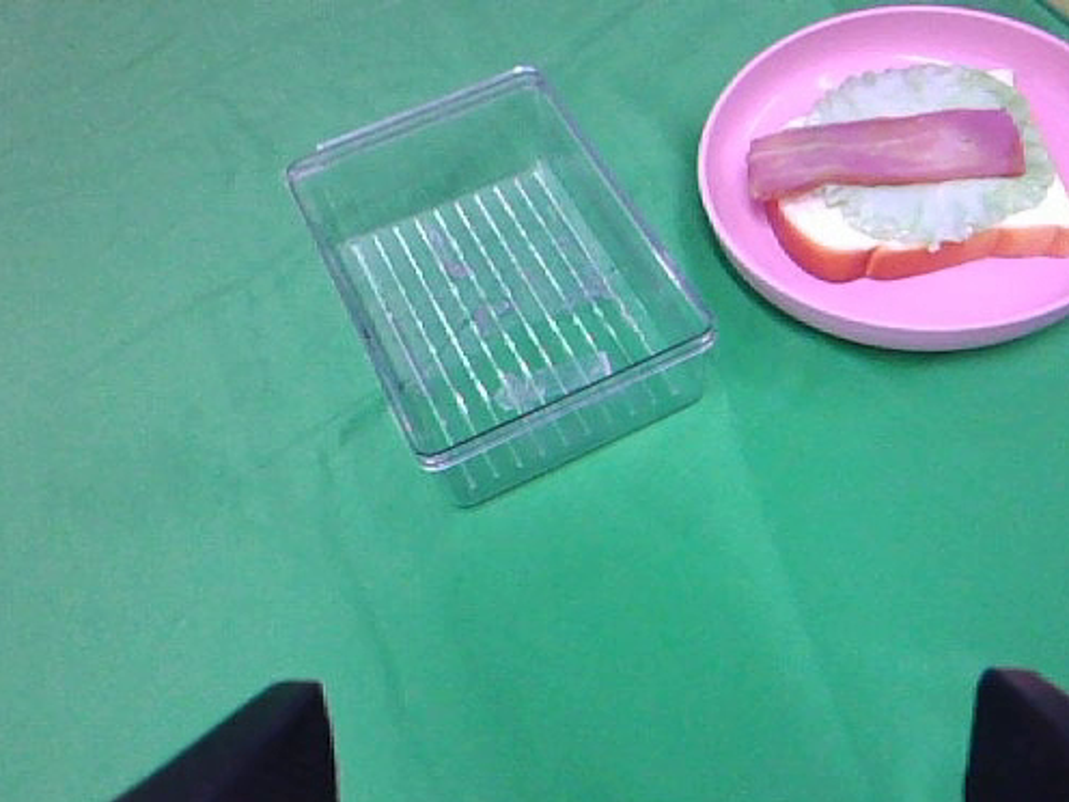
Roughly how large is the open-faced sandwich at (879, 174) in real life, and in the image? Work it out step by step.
Physical size ≈ 13.8 cm
Edges: (753, 191), (1048, 153)
Apparent size = √((1048 - 753)² + (191 - 153)²) = 297 px
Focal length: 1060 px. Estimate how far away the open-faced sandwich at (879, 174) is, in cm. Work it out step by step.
Distance from the camera = focal length · physical size / apparent size = 1060 · 13.8 / 297 = 49.3 cm
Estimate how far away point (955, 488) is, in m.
0.441
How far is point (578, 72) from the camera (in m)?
0.590
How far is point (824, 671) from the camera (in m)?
0.404
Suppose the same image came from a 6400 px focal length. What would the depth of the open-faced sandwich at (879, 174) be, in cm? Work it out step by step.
Distance from the camera = focal length · physical size / apparent size = 6400 · 13.8 / 297 = 297.4 cm
